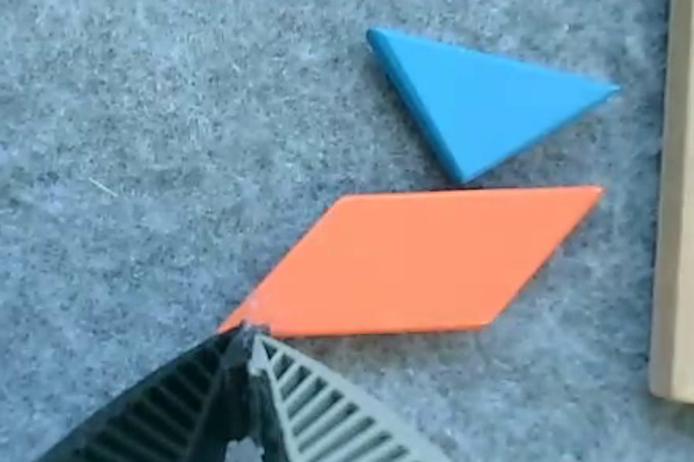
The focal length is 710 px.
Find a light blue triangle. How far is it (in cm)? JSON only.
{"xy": [484, 98], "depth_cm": 13.0}
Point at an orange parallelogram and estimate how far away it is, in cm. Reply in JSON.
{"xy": [420, 261], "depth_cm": 12.7}
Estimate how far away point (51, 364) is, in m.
0.135
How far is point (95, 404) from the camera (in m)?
0.134
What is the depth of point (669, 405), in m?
0.134
